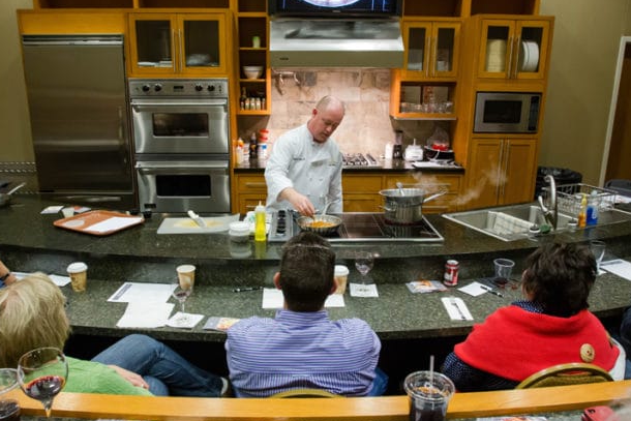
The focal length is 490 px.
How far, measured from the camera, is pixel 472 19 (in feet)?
16.4

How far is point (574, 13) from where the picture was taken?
5.59 m

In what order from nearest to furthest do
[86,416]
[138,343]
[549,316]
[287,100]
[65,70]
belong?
[86,416]
[549,316]
[138,343]
[65,70]
[287,100]

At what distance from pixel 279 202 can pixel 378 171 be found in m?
1.98

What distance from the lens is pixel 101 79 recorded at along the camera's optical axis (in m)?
4.71

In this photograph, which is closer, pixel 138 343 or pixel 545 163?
pixel 138 343

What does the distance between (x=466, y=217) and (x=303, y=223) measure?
1301 mm

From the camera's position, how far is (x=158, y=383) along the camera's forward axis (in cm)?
205

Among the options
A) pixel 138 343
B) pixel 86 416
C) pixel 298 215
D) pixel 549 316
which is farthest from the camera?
pixel 298 215

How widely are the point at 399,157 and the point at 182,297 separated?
3631mm

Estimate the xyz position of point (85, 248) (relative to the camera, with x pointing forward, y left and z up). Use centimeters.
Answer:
(272, 130, -22)

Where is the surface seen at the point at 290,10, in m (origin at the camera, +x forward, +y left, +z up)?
(4.78, 0.25, 1.97)

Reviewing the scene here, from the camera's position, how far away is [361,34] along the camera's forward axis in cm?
485

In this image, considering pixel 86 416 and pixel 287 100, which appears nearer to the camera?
pixel 86 416

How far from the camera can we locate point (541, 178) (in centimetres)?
553

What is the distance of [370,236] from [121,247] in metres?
1.45

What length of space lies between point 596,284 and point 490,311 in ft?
2.64

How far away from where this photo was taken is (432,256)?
271 centimetres

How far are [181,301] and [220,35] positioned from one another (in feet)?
10.3

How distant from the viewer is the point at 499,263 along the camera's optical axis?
277 cm

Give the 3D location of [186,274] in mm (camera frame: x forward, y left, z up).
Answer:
(2563, 685, -339)

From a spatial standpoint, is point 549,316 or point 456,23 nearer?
point 549,316

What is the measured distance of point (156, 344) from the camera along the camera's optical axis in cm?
212
